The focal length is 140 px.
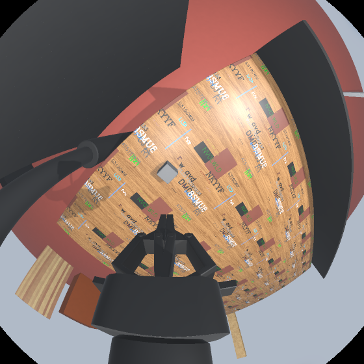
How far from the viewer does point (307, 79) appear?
0.741 feet

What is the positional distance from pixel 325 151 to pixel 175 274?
2.801 feet

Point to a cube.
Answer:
(167, 172)

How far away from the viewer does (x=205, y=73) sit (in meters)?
1.031

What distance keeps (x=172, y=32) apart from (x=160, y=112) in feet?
1.827

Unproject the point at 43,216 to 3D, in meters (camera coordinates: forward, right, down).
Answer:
(1.506, -2.208, 0.556)

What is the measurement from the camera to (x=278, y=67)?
292 millimetres

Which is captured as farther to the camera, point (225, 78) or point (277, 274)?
point (277, 274)

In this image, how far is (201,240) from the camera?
0.541 metres

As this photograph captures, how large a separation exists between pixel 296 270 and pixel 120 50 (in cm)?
187.1

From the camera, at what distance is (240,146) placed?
1.343 ft

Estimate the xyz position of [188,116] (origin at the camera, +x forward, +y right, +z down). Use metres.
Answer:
(0.371, 0.017, -0.181)

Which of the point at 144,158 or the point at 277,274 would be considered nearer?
the point at 144,158

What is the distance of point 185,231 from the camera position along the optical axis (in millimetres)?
518

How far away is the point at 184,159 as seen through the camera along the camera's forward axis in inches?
16.39

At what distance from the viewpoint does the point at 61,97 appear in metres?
0.363

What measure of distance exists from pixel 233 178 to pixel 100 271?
276.2 cm

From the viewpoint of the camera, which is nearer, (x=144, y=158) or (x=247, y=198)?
(x=144, y=158)
